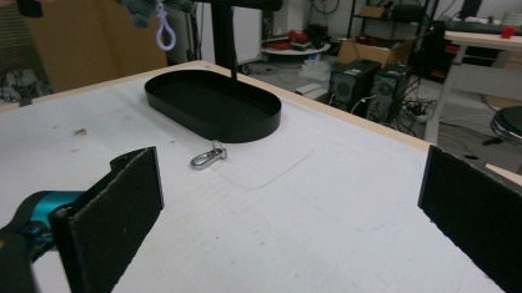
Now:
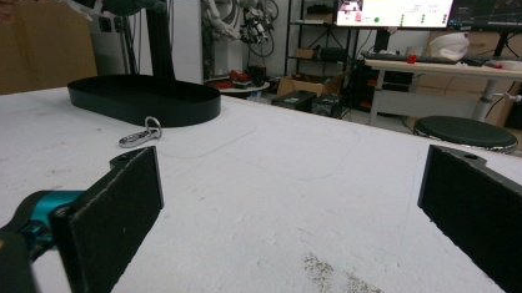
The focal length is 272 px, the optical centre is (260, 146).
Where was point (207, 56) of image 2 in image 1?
[267, 15]
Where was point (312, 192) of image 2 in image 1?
[363, 248]
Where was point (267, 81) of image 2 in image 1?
[328, 42]
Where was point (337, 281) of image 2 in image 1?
out of view
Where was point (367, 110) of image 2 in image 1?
[440, 80]
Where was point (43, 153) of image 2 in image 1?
hidden
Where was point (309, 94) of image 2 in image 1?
[373, 64]
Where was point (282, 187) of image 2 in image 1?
[335, 238]
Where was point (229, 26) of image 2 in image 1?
out of view
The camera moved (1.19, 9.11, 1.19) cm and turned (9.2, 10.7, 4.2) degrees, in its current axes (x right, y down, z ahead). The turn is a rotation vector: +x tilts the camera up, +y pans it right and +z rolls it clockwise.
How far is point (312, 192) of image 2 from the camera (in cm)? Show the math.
In image 1: (363, 248)
Lens distortion: small
Without the rotation = (363, 248) rotated by (-9.2, -10.7, -4.2) degrees = (322, 288)
Parallax in y = 288 - 192 = 96 px
Pixels from centre = 288 - 146 = 142 px
Depth = (focal length * move down - pixels from centre * move ahead) / parallax = (272 * 9.11 - 142 * 1.19) / 96 = (2477.92 - 168.98) / 96 = 2308.94 / 96 = 24.1 cm
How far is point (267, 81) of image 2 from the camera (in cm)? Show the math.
In image 1: (328, 42)
Lens distortion: small
Without the rotation = (328, 42) rotated by (-9.2, -10.7, -4.2) degrees = (268, 89)
Parallax in y = 89 - 81 = 8 px, too small to triangulate
Depth by eye ~ 309.4 cm
